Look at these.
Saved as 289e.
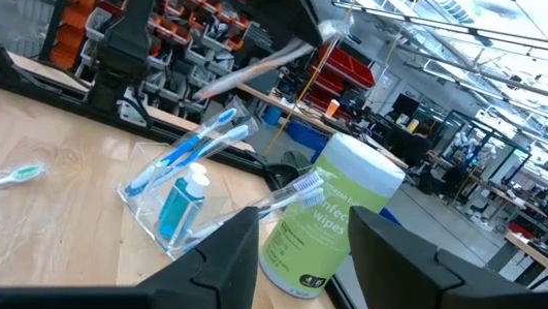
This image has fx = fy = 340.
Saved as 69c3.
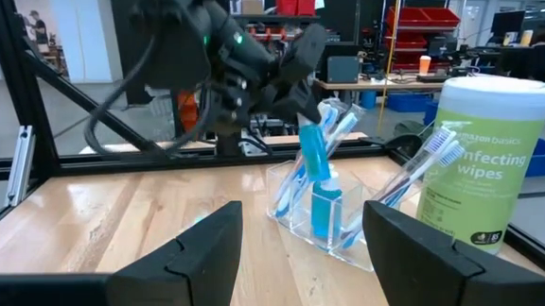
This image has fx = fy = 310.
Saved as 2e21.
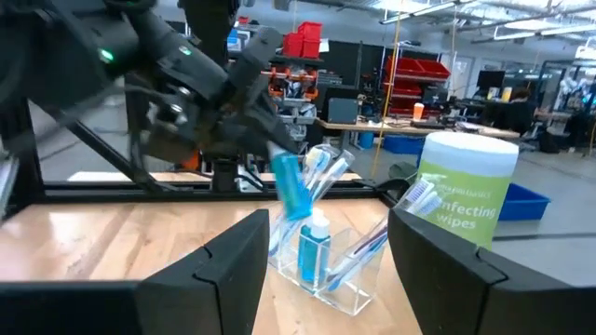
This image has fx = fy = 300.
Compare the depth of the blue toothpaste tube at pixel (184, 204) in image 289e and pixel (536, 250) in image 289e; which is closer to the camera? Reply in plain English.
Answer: Of the blue toothpaste tube at pixel (184, 204) in image 289e and pixel (536, 250) in image 289e, the shallower in depth is the blue toothpaste tube at pixel (184, 204) in image 289e.
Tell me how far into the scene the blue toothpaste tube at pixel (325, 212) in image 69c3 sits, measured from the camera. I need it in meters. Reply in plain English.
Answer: The picture puts the blue toothpaste tube at pixel (325, 212) in image 69c3 at a depth of 0.39 metres.
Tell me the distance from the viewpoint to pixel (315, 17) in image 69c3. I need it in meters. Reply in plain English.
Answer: The camera is separated from pixel (315, 17) in image 69c3 by 2.11 metres.
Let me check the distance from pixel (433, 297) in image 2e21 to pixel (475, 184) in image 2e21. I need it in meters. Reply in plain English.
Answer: The Euclidean distance from pixel (433, 297) in image 2e21 to pixel (475, 184) in image 2e21 measures 0.32 metres.
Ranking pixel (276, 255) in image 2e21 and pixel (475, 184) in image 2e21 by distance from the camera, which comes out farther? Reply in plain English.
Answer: Of pixel (276, 255) in image 2e21 and pixel (475, 184) in image 2e21, the more remote from the camera is pixel (276, 255) in image 2e21.
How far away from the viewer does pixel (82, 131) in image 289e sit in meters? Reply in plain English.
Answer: Pixel (82, 131) in image 289e sits 0.54 metres from the camera.
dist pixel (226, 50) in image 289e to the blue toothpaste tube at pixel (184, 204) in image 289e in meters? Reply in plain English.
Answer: Pixel (226, 50) in image 289e and the blue toothpaste tube at pixel (184, 204) in image 289e sit about 1.93 metres from each other.
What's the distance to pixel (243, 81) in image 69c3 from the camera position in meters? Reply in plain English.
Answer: Pixel (243, 81) in image 69c3 lies at roughly 0.31 metres from the camera.
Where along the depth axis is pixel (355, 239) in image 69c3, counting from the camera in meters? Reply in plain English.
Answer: The camera's distance to pixel (355, 239) in image 69c3 comes out to 0.40 metres.
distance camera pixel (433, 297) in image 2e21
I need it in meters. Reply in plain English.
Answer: The range from the camera to pixel (433, 297) in image 2e21 is 0.08 metres.
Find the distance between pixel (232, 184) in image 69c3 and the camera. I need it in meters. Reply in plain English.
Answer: The camera's distance to pixel (232, 184) in image 69c3 comes out to 0.58 metres.
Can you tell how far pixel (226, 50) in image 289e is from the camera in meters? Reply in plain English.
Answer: The camera sees pixel (226, 50) in image 289e at a depth of 2.17 metres.
